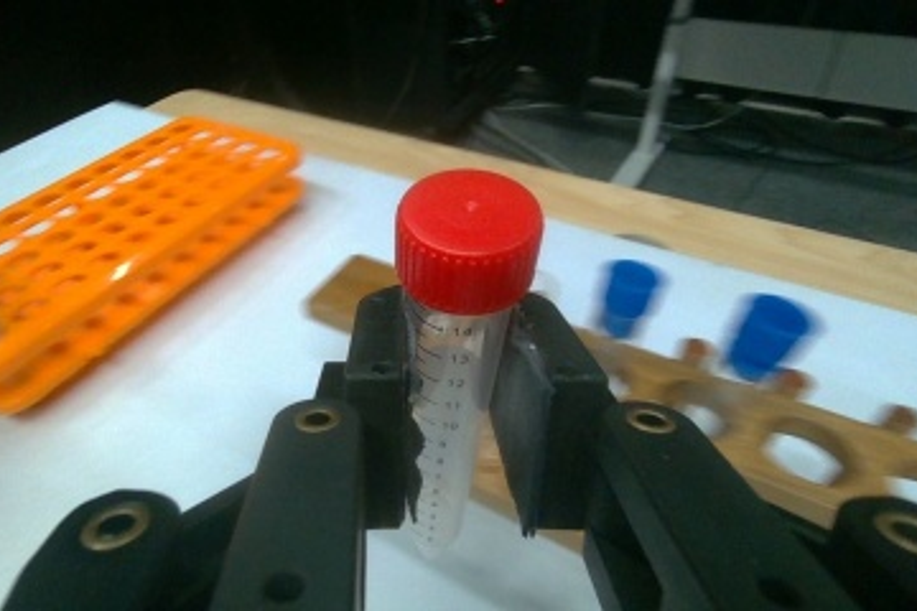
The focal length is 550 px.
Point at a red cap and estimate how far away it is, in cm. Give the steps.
Pixel: (469, 217)
Edge pixels: (468, 171), (468, 314)
Size in pixels = 314 - 171 = 143 px
True size ~ 1.8 cm
Depth = focal length * true size / size in pixels = 550 * 1.8 / 143 = 6.9 cm
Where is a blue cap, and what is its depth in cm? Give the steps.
Pixel: (773, 327)
Edge pixels: (734, 368), (791, 302)
Size in pixels = sqrt((791 - 734)**2 + (368 - 302)**2) = 87 px
True size ~ 2.1 cm
Depth = focal length * true size / size in pixels = 550 * 2.1 / 87 = 13.3 cm
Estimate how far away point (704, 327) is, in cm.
30.2
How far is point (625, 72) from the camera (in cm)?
196.4
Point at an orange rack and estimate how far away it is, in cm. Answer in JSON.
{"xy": [72, 263], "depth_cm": 30.0}
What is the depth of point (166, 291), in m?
0.325
